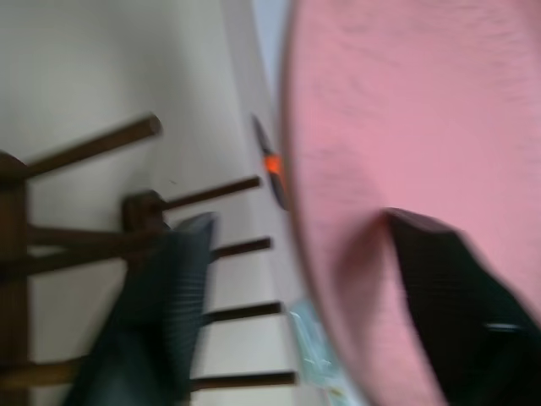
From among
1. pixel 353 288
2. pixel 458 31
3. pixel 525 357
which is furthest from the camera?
pixel 458 31

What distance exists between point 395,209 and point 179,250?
68 mm

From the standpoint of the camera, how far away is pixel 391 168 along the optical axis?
0.12 metres

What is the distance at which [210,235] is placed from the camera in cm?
9.2

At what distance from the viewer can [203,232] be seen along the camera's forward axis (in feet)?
0.28

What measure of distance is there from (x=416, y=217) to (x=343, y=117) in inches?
1.58

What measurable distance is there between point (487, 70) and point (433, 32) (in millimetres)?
45

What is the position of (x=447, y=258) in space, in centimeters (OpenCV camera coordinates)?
(4.0, 1.2, 7.3)

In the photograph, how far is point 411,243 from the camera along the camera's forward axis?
0.284ft

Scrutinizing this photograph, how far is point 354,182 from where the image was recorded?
0.11 m

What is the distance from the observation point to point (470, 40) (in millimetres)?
163

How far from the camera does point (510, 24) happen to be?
0.18 m

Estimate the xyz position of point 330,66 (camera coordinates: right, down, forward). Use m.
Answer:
(0.021, -0.044, 0.108)

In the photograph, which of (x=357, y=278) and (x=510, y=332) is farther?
(x=357, y=278)

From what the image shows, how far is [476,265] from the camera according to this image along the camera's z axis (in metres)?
0.07

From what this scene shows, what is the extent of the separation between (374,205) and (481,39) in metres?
0.12

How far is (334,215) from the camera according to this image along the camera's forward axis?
10.0 centimetres

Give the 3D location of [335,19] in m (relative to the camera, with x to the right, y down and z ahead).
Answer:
(0.023, -0.062, 0.112)

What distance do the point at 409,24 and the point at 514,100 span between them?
0.287 feet

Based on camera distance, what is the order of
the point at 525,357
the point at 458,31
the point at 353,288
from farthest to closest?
the point at 458,31, the point at 353,288, the point at 525,357

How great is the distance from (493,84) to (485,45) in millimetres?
20

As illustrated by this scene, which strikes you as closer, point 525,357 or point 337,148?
point 525,357

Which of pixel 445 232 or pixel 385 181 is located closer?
pixel 445 232
